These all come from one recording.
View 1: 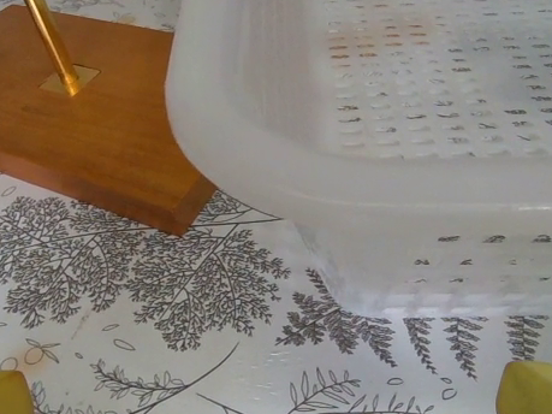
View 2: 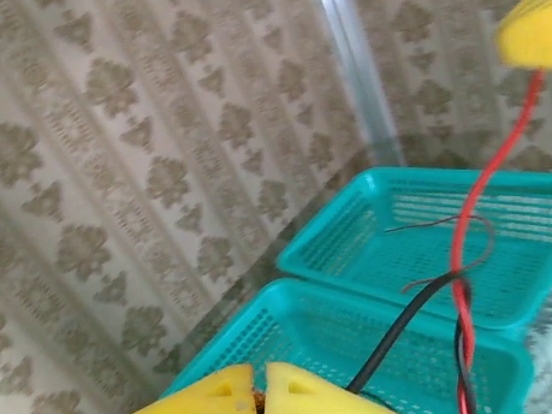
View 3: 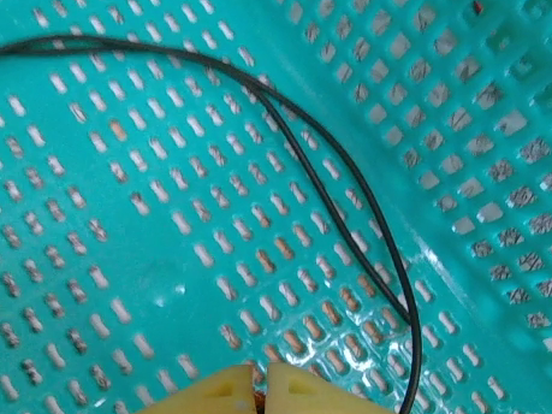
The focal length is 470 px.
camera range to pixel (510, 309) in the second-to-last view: 23.2 inches.
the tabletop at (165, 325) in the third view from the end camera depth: 6.7 inches.
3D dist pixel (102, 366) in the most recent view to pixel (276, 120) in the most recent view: 4.4 inches.
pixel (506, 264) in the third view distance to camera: 6.6 inches.
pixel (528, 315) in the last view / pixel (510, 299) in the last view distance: 0.3 inches.
